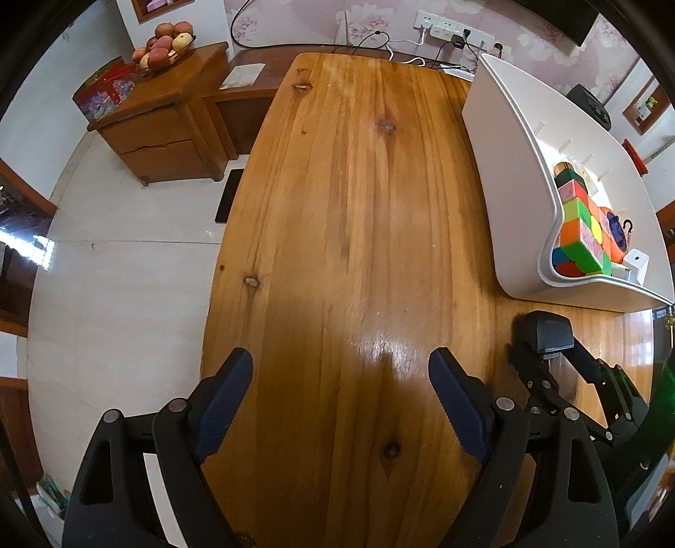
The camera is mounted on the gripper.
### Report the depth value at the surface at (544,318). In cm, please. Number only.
14.4

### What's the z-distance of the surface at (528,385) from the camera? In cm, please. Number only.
12.2

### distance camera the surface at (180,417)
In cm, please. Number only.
6.2

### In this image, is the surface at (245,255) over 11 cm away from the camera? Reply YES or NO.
YES

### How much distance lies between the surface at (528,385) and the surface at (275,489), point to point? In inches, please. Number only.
7.0

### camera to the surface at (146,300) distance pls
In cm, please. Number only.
79.1

